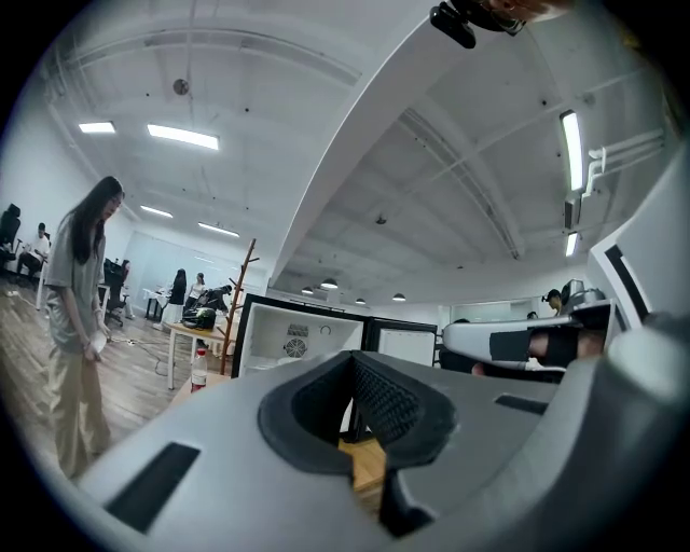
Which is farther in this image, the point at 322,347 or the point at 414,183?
the point at 414,183

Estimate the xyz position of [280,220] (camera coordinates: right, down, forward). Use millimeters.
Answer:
(-1831, -1483, 4199)

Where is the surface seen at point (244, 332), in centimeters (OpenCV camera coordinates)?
(-28.7, 16.5, 39.6)

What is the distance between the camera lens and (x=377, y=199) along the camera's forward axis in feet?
9.887

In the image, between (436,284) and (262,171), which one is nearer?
(262,171)

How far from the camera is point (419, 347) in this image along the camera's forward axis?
0.610 meters

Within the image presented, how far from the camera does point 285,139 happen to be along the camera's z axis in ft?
6.511

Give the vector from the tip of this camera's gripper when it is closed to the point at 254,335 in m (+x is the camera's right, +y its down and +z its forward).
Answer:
(-0.371, 0.191, 0.459)

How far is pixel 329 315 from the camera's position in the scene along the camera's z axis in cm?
51.4

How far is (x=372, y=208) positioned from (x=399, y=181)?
2.810 ft

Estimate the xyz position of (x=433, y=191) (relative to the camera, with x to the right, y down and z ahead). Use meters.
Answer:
(1.545, -1.473, 2.513)

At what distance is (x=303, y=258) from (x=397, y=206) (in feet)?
12.227

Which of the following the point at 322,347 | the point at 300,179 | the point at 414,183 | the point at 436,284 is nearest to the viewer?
the point at 322,347

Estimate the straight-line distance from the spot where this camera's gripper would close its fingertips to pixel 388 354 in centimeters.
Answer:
49.9

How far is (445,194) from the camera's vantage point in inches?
98.68

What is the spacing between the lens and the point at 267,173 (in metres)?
2.649

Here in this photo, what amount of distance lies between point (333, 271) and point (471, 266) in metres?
5.077

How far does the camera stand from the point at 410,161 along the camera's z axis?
2085 millimetres

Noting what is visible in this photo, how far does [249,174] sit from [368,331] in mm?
3656

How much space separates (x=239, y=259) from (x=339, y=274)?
145.14 inches

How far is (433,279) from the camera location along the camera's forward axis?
5595 mm

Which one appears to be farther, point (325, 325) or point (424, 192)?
point (424, 192)

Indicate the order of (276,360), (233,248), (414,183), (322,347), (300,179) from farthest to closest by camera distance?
1. (233,248)
2. (300,179)
3. (414,183)
4. (322,347)
5. (276,360)

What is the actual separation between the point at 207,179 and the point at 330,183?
370.8cm

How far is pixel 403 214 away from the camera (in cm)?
325.0

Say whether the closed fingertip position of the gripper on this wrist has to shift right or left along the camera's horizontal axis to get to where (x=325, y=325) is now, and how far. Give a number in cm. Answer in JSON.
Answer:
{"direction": "left", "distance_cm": 10.6}

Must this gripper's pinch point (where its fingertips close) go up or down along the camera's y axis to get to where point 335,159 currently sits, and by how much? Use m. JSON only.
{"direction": "up", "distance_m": 0.780}
